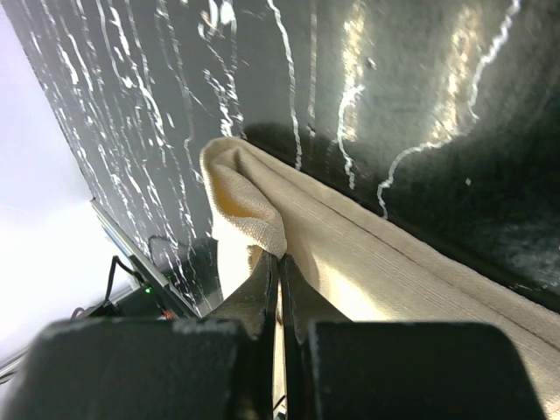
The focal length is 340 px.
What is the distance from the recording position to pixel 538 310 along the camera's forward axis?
0.321 feet

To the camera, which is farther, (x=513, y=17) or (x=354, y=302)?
(x=354, y=302)

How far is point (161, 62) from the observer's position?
0.675ft

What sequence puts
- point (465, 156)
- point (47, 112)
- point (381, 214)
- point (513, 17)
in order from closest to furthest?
point (513, 17)
point (465, 156)
point (381, 214)
point (47, 112)

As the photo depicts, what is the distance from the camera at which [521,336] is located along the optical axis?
0.101 meters

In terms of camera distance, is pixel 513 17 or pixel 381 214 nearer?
pixel 513 17

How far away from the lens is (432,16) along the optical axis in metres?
0.086

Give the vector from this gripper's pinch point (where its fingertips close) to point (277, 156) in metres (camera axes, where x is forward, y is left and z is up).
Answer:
(0.013, 0.001, 0.046)

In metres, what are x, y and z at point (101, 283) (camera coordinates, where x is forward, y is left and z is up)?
(0.861, 0.462, -0.175)

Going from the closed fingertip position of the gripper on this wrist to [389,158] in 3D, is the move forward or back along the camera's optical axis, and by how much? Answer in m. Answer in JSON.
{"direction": "back", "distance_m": 0.033}

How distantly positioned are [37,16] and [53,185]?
1.280 feet

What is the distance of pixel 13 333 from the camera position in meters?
0.758

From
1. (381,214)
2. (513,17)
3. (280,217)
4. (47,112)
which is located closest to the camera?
(513,17)

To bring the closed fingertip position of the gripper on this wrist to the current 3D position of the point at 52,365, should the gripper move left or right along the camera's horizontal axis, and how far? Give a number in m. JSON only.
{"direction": "left", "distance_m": 0.019}

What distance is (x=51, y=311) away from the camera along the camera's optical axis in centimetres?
80.0

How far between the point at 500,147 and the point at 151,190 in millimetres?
324

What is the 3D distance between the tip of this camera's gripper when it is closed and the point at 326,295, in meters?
0.032

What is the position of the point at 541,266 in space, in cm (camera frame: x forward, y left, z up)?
(9.5, -7.2, -1.5)

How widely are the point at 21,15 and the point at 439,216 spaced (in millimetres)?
546

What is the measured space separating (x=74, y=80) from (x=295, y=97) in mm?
351

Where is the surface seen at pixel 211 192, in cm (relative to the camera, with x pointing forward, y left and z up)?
(16.4, 3.5, 1.0)

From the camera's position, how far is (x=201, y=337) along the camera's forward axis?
32 mm

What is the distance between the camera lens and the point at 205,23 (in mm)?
156

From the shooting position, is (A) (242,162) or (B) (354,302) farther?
(A) (242,162)

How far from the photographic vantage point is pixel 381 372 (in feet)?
0.099

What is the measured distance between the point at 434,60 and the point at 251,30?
7.7cm
